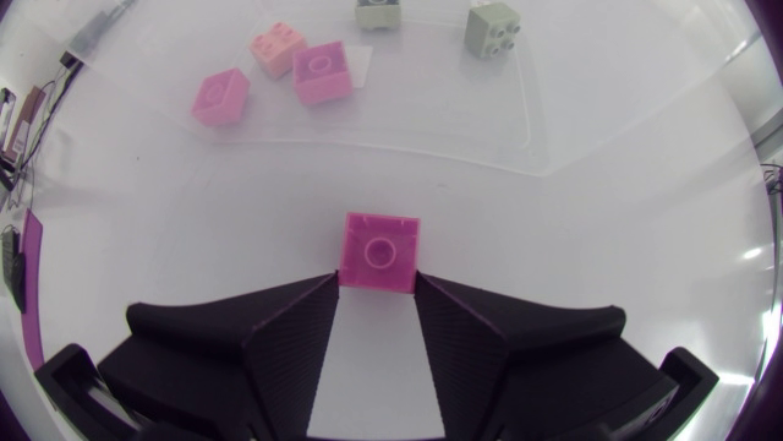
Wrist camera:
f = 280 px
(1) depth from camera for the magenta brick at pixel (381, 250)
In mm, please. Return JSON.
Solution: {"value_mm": 110}
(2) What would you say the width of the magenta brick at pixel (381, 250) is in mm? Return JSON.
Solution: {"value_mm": 30}
